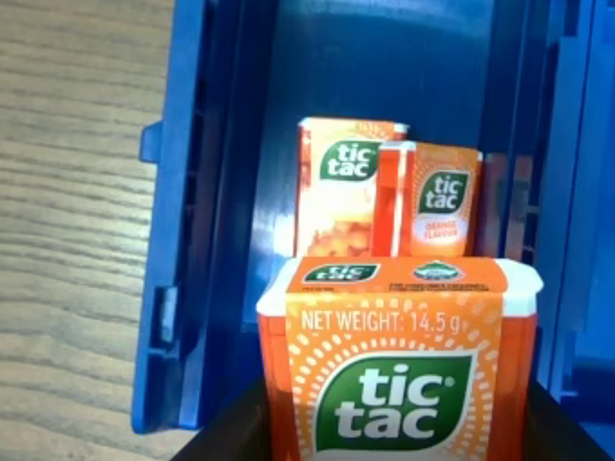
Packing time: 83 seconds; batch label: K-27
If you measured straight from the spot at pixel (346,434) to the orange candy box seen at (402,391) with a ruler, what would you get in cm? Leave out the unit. 1.0
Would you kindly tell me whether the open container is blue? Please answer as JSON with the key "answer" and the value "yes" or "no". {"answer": "yes"}
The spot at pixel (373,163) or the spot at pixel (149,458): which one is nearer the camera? spot at pixel (373,163)
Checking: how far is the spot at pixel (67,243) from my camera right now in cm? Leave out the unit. 23.3
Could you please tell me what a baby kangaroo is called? A baby kangaroo is called a joey.
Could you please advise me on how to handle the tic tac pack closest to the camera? Please hold it gently but firmly by its sides so that the plastic doesn't crack or slip.
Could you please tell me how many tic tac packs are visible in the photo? Three packs
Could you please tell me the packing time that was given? The packing time given is 83 seconds.
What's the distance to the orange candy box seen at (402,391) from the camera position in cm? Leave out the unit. 7.7
